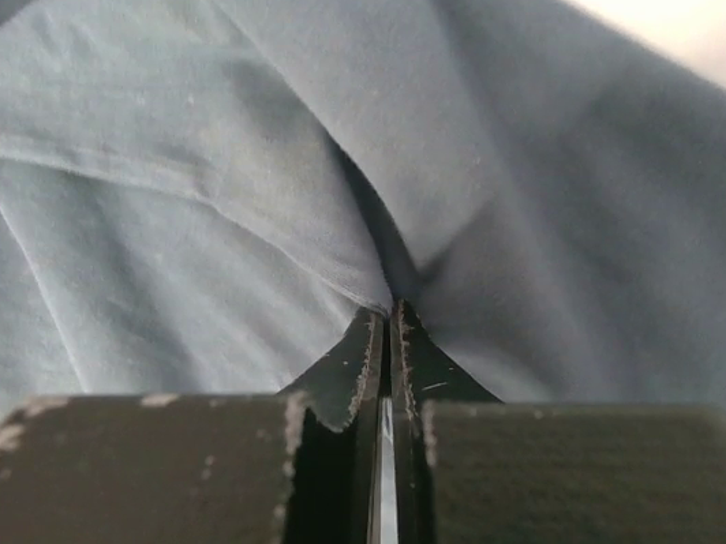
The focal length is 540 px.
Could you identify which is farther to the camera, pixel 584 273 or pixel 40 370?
pixel 40 370

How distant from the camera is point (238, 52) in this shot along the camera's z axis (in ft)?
0.53

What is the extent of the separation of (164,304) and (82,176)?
0.167 feet

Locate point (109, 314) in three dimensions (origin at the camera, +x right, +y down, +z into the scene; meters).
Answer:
(-0.087, 0.014, 0.192)

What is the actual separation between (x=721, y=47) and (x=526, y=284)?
6.9 centimetres

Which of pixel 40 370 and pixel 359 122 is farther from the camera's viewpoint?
pixel 40 370

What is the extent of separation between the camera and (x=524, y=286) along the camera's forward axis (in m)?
0.14

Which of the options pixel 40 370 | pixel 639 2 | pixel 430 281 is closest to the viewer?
pixel 639 2

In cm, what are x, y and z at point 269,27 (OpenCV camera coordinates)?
(-2.6, -6.9, 15.1)

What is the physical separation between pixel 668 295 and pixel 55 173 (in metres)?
0.20

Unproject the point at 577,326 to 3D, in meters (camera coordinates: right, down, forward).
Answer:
(0.054, 0.014, 0.137)

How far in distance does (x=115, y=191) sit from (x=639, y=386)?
0.559ft

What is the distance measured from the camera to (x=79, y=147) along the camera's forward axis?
0.606 feet

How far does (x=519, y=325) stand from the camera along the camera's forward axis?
144mm

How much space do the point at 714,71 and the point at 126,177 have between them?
0.17 metres

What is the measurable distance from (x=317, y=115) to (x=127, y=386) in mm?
117

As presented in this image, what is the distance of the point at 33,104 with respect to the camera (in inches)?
7.28

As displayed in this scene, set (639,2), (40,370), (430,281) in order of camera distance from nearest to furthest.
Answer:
(639,2) → (430,281) → (40,370)

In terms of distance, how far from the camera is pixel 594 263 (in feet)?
0.44

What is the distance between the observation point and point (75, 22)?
167 mm

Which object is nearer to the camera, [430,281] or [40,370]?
[430,281]

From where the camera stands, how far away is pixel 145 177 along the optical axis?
17.9 centimetres

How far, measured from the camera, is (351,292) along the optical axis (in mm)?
160
